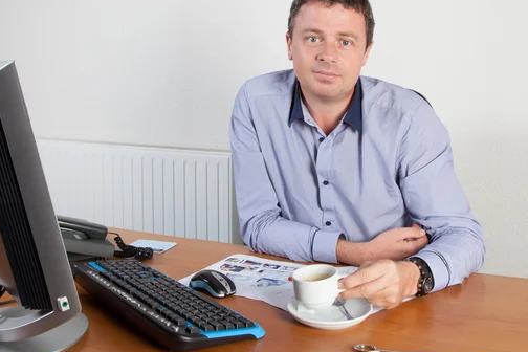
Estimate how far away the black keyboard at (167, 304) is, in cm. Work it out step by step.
Edges: (72, 263), (264, 336)
Physical size across the line of sight ≈ 33.2 cm
Size in pixels = √((264 − 72)² + (336 − 263)²) = 205 px
Focal length ≈ 630 px
Distance = focal length × physical size ÷ size in pixels = 630 × 33.2 ÷ 205 = 102.0 cm
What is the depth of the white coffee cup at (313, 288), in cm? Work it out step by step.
Edges: (291, 277), (341, 277)
Physical size across the line of sight ≈ 8.1 cm
Size in pixels = 341 − 291 = 50 px
Distance = focal length × physical size ÷ size in pixels = 630 × 8.1 ÷ 50 = 102.1 cm
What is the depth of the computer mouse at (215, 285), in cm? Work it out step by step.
Edges: (192, 275), (235, 292)
Physical size across the line of sight ≈ 8.8 cm
Size in pixels = √((235 − 192)² + (292 − 275)²) = 46 px
Distance = focal length × physical size ÷ size in pixels = 630 × 8.8 ÷ 46 = 120.5 cm
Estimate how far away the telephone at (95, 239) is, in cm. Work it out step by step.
Edges: (61, 235), (153, 254)
Physical size across the line of sight ≈ 21.0 cm
Size in pixels = √((153 − 61)² + (254 − 235)²) = 94 px
Distance = focal length × physical size ÷ size in pixels = 630 × 21.0 ÷ 94 = 140.7 cm
